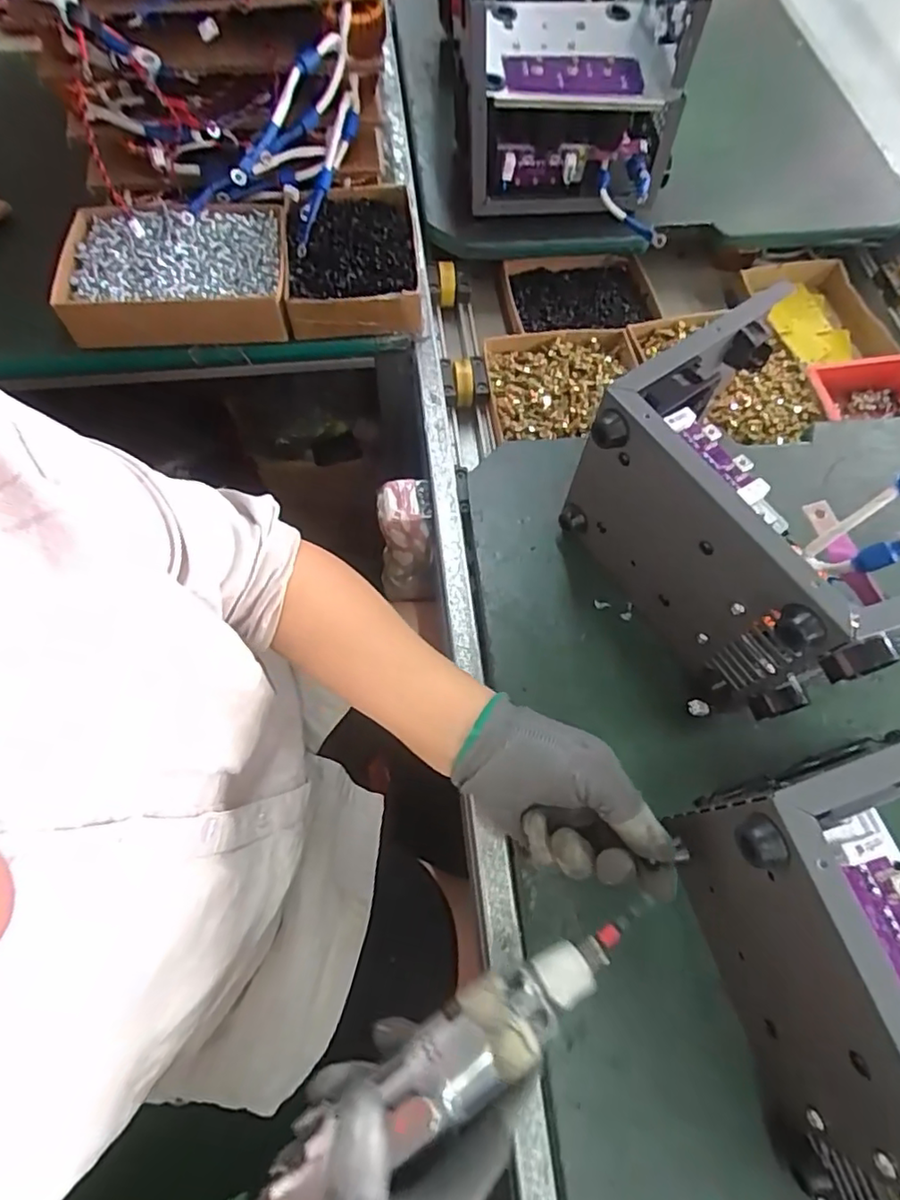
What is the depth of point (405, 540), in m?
0.573
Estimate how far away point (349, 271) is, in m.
0.585
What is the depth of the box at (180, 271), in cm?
58.6
